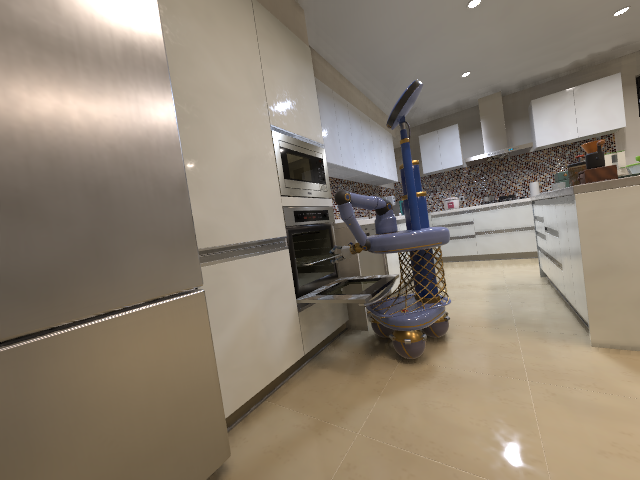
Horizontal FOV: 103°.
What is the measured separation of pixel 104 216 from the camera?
707 millimetres

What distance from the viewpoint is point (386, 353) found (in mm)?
1610

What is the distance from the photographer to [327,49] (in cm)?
246.5

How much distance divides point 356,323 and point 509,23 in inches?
125.69

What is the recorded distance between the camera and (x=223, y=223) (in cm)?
118.8

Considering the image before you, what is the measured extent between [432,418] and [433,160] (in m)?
4.29

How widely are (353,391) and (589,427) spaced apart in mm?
878

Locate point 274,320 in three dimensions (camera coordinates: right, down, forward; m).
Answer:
(-0.248, 0.439, 1.392)

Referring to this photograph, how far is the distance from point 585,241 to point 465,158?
315.4cm

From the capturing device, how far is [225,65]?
1.29m

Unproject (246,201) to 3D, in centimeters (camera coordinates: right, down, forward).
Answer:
(-37.8, -19.8, 131.4)

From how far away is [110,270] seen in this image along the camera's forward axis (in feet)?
2.32

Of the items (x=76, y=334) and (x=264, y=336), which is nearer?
(x=76, y=334)

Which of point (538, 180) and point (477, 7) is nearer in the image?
point (477, 7)

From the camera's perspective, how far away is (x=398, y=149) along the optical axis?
509.2cm

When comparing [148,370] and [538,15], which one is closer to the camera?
[148,370]

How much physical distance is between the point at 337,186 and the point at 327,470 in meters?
2.79

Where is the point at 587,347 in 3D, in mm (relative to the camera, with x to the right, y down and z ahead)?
(1436, 577, 1370)

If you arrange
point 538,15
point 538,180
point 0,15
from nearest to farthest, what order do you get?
1. point 0,15
2. point 538,15
3. point 538,180

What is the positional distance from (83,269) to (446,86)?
4307 mm

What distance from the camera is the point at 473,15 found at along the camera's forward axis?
7.551ft

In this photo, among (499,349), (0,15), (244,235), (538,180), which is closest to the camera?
(0,15)

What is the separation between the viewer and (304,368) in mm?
1573
